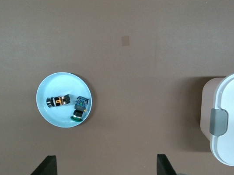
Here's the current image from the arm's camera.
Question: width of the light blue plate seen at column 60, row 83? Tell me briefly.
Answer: Probably around 186 mm.

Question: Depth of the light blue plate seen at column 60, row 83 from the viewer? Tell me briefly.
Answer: About 557 mm from the camera.

